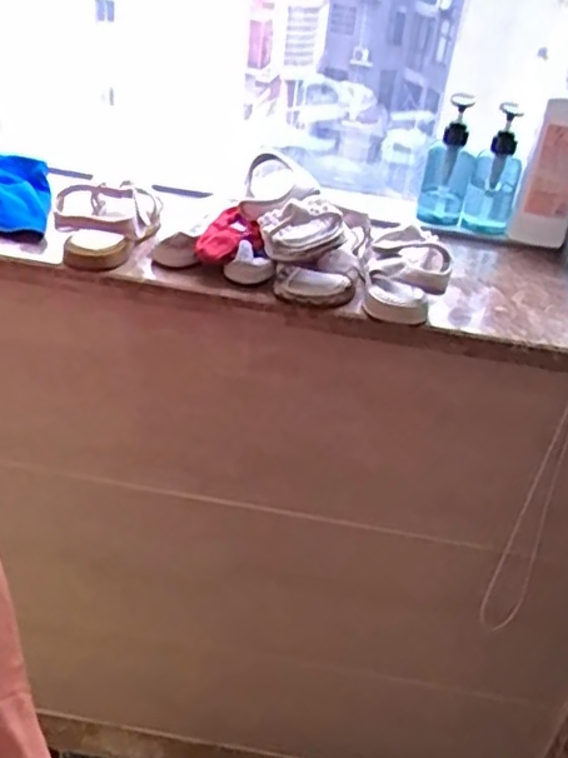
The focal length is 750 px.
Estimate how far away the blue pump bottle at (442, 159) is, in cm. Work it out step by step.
Edges: (464, 93), (436, 225)
Physical size ≈ 16.1 cm
Apparent size = √((464 - 436)² + (225 - 93)²) = 135 px
Depth = focal length × physical size / apparent size = 750 × 16.1 / 135 = 89.4 cm
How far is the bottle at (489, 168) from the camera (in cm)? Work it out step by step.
Edges: (515, 103), (480, 233)
Physical size ≈ 15.7 cm
Apparent size = √((515 - 480)² + (233 - 103)²) = 135 px
Depth = focal length × physical size / apparent size = 750 × 15.7 / 135 = 87.2 cm
